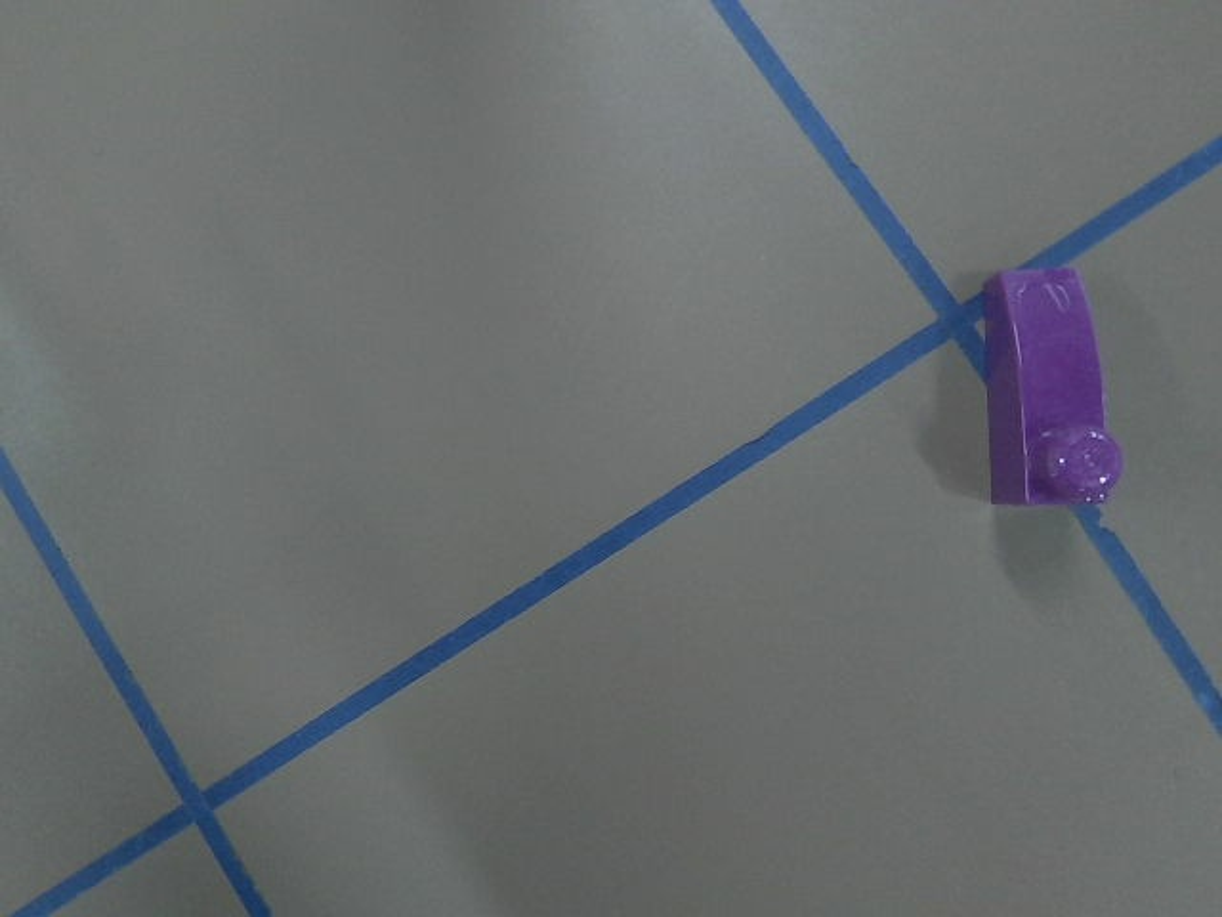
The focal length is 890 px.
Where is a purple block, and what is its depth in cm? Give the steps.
Position in the image: (1054, 453)
Opposite edges: (1048, 270), (1057, 503)
Apparent span = sqrt((1057 - 1048)**2 + (503 - 270)**2) = 233 px
Actual span ~ 9.3 cm
Depth = focal length * actual span / apparent span = 890 * 9.3 / 233 = 35.5 cm
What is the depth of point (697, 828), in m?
0.382
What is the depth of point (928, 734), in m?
0.373
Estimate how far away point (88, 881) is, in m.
0.411
